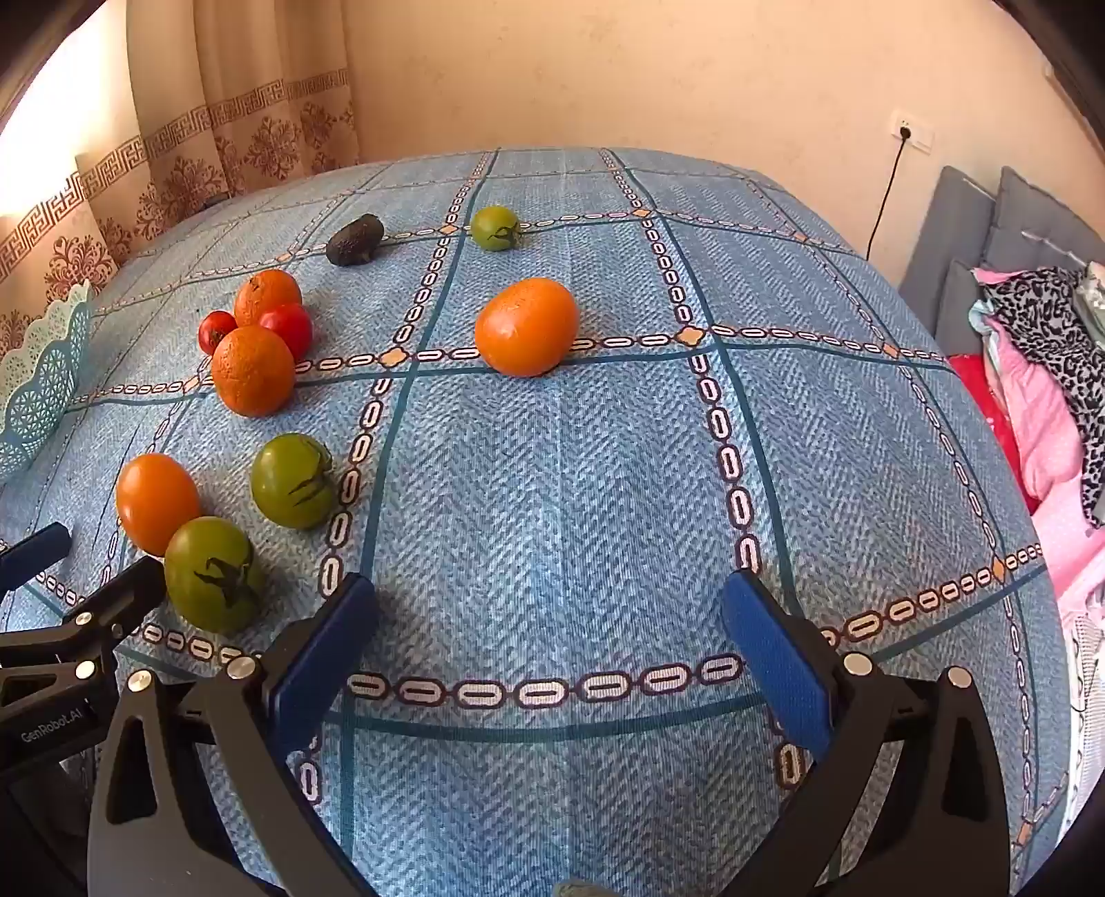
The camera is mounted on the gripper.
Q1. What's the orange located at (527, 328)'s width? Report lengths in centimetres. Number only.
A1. 3.9

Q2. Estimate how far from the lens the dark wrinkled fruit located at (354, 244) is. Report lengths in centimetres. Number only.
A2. 20.7

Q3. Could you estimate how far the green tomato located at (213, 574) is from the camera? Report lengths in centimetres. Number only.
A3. 8.5

